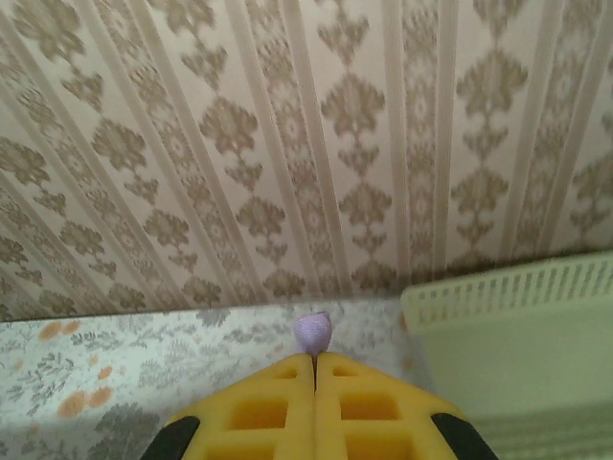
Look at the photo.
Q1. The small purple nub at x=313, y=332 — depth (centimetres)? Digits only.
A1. 9.7

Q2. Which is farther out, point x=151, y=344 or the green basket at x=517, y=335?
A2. point x=151, y=344

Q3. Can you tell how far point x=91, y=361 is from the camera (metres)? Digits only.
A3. 0.579

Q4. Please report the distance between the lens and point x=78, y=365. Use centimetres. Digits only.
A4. 57.9

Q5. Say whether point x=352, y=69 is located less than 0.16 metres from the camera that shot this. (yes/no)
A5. No.

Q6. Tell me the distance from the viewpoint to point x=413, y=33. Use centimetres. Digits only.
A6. 34.9

